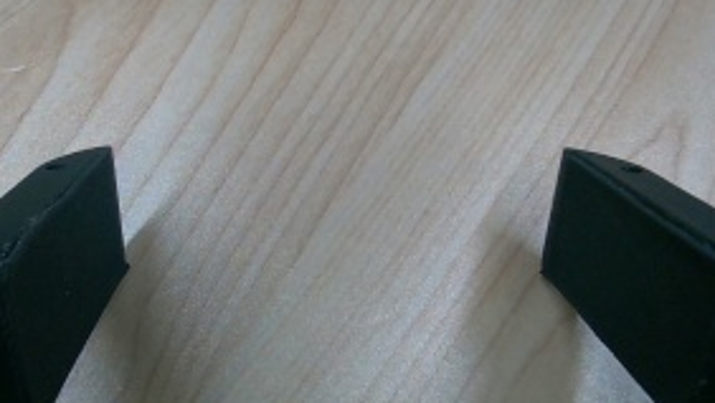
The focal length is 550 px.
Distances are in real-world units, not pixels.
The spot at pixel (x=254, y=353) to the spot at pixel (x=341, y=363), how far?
0.015 meters.
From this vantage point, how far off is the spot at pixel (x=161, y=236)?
0.101 meters.
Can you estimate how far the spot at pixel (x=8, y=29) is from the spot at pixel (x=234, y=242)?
0.074 meters.
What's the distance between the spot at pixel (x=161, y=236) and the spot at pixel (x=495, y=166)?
0.067 meters.
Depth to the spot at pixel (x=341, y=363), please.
0.096 meters.
